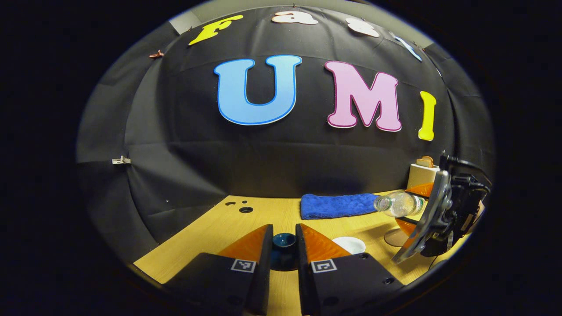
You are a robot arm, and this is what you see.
(1) Is it the case that the table at pixel x=272, y=215 is closer to the camera than the spot at x=352, y=231? True or false?
Solution: false
(2) Depth reading at the spot at x=261, y=93? I need it in millimeters.
Solution: 428 millimeters
(3) Report the depth value at the spot at x=380, y=114. I need it in millimeters.
Solution: 419 millimeters
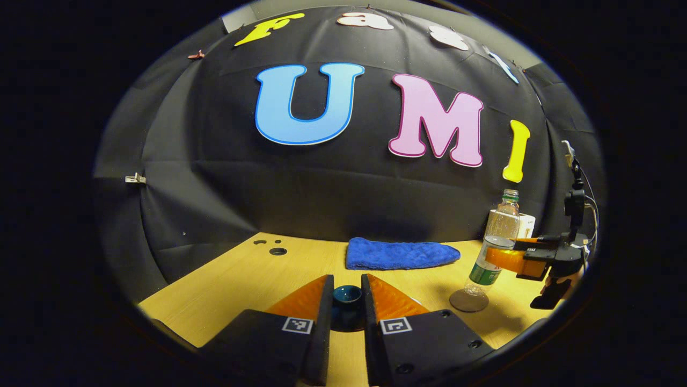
(4) Is it the case that the spot at x=234, y=236 is closer to the camera than the spot at x=422, y=138? True or false?
Solution: false
(5) Depth reading at the spot at x=411, y=273? I need it in millimeters.
Solution: 372 millimeters
(6) Report the depth value at the spot at x=437, y=263. I need it in millimeters.
Solution: 390 millimeters
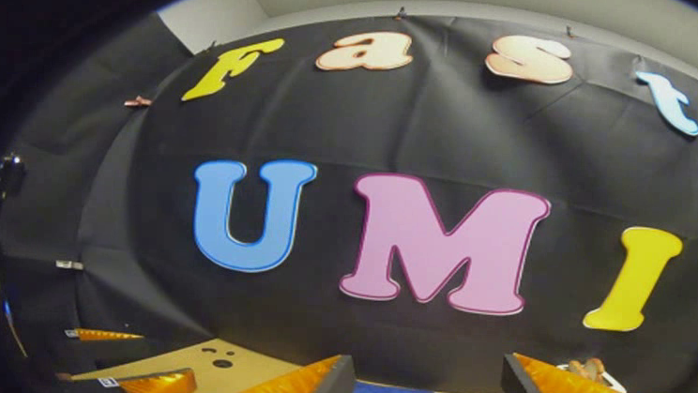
(7) Is it the case that the spot at x=233, y=324 is closer to the camera than the spot at x=640, y=202? True or false?
Solution: false
(8) Depth reading at the spot at x=370, y=212? I need it in millimeters.
Solution: 656 millimeters
(9) Report the depth value at the spot at x=579, y=267. I need it in millimeters.
Solution: 521 millimeters
